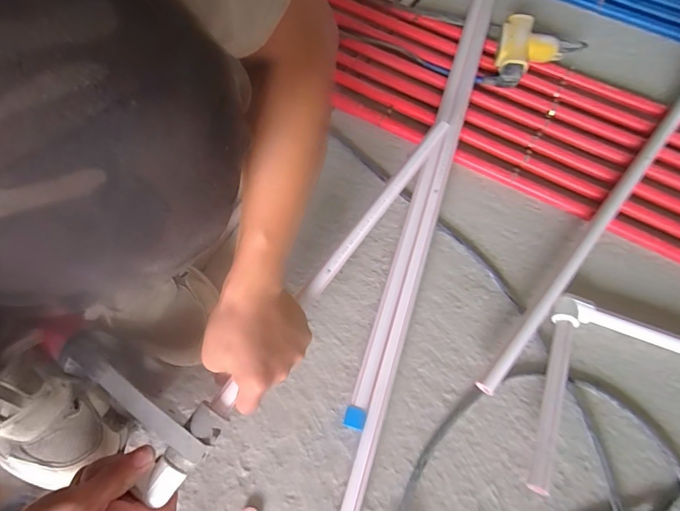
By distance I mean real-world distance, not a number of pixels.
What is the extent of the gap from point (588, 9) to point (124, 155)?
3.285 ft

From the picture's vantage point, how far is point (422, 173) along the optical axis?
0.535 m

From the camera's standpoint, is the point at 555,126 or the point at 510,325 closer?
the point at 510,325

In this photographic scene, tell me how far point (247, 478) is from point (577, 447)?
37.3 centimetres

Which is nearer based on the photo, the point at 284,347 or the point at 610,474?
the point at 284,347

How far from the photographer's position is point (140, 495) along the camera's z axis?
1.181 feet

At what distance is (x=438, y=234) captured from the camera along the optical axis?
1.895ft

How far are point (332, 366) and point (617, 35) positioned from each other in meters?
0.802

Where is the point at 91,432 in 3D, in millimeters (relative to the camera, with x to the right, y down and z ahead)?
(-252, 179, 415)

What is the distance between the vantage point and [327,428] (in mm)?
468

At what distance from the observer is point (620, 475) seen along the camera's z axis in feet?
1.506

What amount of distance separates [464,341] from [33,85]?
501 millimetres

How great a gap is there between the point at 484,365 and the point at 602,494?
17.5 cm

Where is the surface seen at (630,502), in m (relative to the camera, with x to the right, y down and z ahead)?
(0.311, 0.264, 0.438)

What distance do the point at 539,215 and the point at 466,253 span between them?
0.130 m

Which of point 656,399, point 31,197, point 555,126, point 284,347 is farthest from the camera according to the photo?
point 555,126

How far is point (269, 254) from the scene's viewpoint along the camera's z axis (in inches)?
14.63

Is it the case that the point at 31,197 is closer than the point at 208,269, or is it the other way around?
the point at 31,197

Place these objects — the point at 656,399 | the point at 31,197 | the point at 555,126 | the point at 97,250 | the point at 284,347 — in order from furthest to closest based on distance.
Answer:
1. the point at 555,126
2. the point at 656,399
3. the point at 284,347
4. the point at 97,250
5. the point at 31,197

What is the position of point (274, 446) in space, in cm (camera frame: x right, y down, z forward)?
(-7.4, 21.5, 46.2)

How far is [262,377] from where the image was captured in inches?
14.61

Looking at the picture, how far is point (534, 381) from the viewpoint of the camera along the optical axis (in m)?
0.493

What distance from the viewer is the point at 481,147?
2.083ft
